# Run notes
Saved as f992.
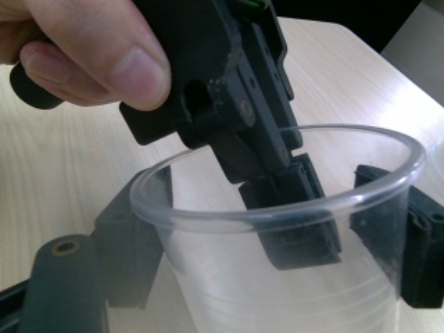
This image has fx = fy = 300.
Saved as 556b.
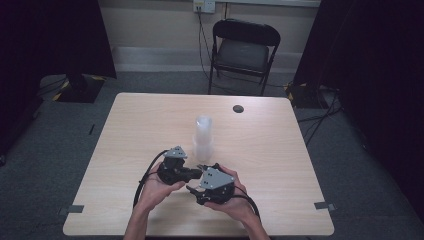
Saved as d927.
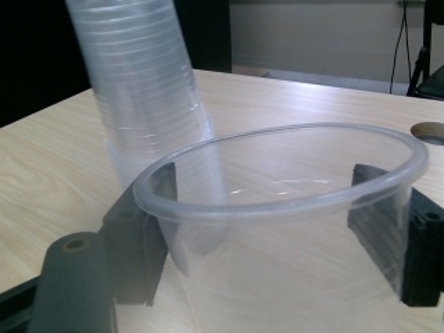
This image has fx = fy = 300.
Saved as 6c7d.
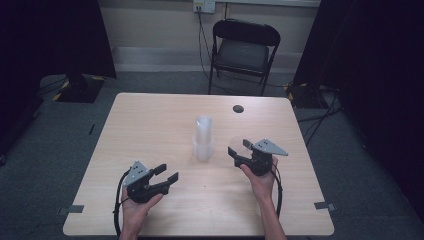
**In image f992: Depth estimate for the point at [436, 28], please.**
Approximately 1310 mm

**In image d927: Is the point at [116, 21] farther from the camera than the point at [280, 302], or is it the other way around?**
The point at [116, 21]

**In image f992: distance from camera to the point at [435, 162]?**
Approximately 163 mm

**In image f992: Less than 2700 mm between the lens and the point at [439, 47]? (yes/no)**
Yes

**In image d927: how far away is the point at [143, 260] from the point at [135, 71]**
Approximately 105 mm

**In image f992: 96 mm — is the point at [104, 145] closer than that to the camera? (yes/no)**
No

